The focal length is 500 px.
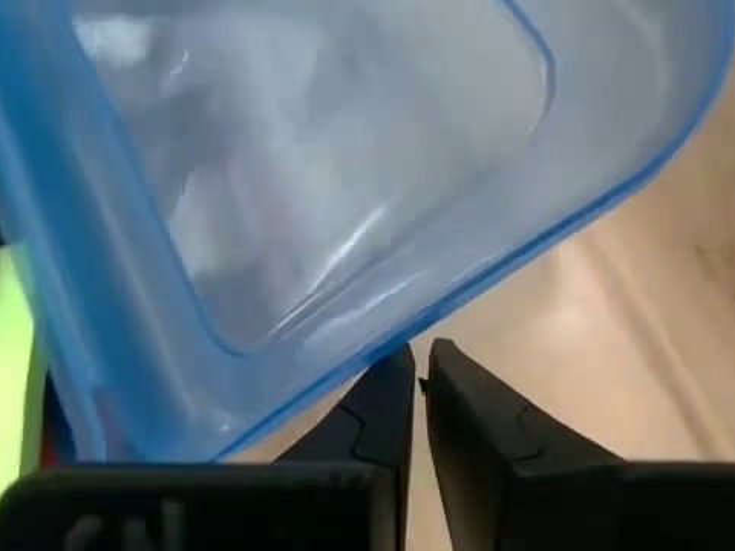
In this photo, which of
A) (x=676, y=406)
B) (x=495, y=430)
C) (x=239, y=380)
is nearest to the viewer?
(x=495, y=430)

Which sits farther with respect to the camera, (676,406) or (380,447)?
(676,406)

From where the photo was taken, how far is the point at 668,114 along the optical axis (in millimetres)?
138

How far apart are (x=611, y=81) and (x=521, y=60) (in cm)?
2.7

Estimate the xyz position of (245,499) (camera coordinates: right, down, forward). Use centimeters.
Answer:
(-0.9, 1.6, 3.5)

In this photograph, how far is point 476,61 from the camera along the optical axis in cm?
15.3

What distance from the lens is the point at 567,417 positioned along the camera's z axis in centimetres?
12.9

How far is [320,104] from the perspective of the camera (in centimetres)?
16.0

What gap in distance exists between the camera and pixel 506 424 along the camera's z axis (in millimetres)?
68

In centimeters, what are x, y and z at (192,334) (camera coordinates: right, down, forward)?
(-5.2, 1.8, 14.8)

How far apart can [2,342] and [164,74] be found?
0.10 meters

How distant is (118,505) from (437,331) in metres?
0.11

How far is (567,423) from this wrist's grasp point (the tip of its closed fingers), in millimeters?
49

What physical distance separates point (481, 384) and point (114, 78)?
0.17 metres

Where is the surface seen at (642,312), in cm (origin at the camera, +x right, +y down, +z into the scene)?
(7.3, 1.0, 13.1)

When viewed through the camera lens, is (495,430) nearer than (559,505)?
No

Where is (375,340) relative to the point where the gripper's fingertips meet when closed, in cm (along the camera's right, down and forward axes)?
(-0.9, -0.1, 3.0)

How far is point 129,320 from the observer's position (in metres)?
0.15

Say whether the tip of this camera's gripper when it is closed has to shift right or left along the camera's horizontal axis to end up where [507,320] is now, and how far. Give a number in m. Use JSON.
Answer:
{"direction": "right", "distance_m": 0.028}

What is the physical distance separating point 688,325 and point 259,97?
5.65 inches

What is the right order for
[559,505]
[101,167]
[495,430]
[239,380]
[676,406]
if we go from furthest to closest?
[101,167], [239,380], [676,406], [495,430], [559,505]

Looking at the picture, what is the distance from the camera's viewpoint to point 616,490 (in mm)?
36

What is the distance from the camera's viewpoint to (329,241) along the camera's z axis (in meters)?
0.15

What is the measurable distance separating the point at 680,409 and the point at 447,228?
0.07 metres

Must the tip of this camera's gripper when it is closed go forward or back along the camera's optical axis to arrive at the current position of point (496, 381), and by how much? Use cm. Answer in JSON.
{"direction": "back", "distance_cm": 2.6}

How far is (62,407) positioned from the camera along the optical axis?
0.452 ft

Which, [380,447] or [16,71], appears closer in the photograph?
[380,447]
